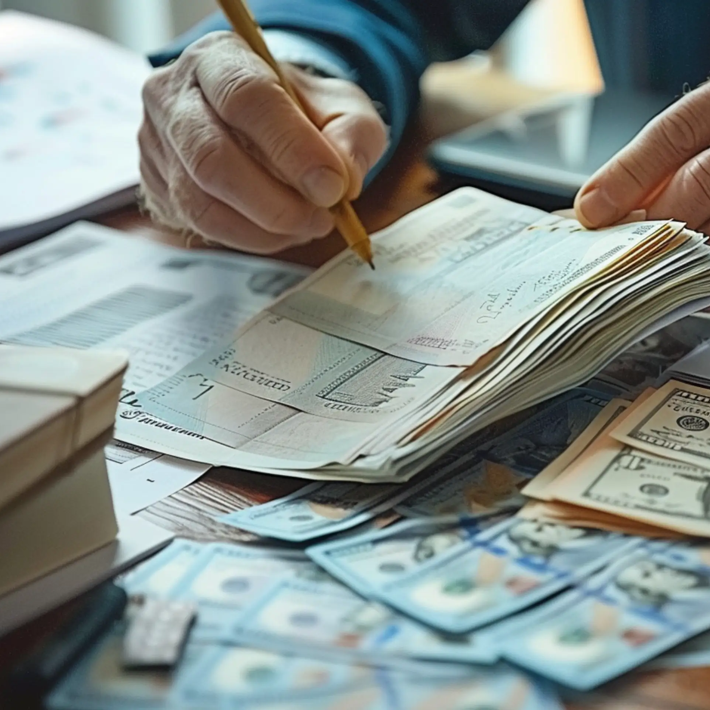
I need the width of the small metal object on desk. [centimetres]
about 2.6 cm
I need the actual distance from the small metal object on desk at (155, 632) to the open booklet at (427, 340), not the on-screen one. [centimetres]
about 21.1 cm
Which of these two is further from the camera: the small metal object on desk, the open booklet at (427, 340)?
the open booklet
